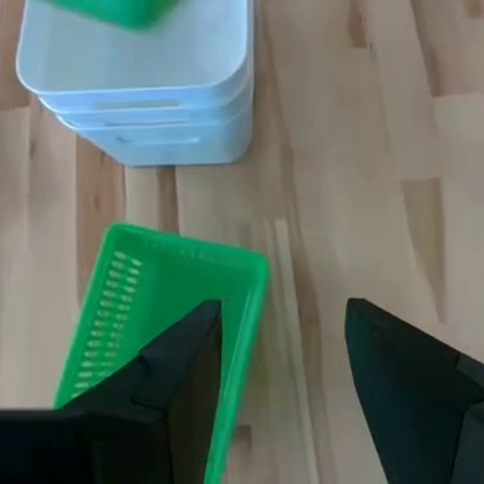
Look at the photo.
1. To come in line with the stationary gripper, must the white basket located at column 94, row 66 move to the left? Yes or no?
no
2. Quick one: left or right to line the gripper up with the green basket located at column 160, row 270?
left
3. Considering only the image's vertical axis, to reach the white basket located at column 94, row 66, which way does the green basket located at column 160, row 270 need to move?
up
